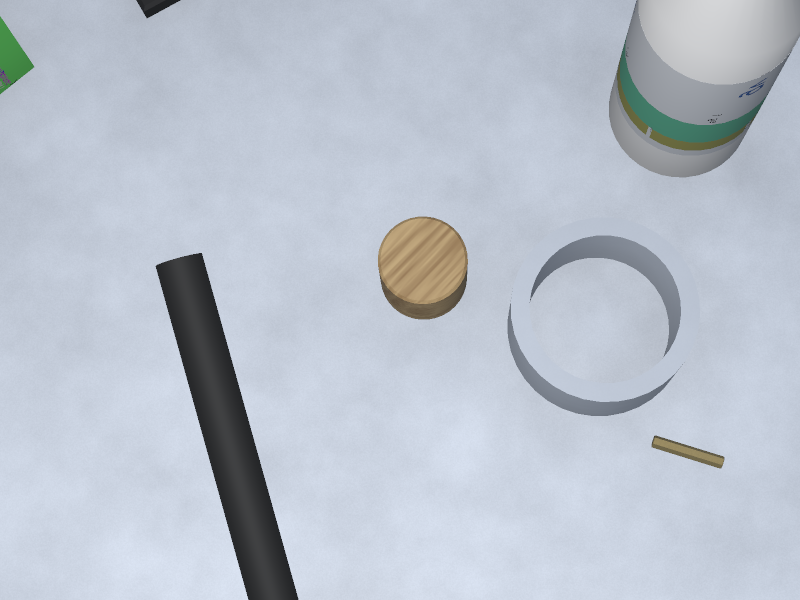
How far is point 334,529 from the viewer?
2.945ft

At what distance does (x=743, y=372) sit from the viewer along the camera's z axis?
2.984 feet

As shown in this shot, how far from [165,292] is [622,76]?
25.9cm

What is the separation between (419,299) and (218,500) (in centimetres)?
15.0

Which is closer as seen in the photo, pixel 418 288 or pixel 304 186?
pixel 418 288

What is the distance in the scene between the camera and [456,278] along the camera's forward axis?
88.1 cm

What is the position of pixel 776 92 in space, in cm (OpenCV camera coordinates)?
(20.5, -11.3, 94.2)

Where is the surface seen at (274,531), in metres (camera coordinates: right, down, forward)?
(-0.057, 0.105, 0.782)

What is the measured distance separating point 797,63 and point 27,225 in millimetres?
428

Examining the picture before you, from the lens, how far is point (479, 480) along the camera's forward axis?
0.901 m

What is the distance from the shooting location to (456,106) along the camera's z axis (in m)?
0.945

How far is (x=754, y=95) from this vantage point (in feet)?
2.679

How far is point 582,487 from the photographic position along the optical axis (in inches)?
35.39

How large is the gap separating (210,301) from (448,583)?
211 millimetres

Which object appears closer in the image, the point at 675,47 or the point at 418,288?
the point at 675,47

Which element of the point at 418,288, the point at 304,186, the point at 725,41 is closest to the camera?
the point at 725,41

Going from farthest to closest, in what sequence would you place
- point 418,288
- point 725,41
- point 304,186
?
point 304,186 > point 418,288 > point 725,41

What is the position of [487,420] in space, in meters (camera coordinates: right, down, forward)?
(0.046, 0.063, 0.908)

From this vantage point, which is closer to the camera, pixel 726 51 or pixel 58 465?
pixel 726 51

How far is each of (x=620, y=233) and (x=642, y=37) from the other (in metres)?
0.118

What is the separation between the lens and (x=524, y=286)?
87.3cm

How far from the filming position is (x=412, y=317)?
3.008 feet
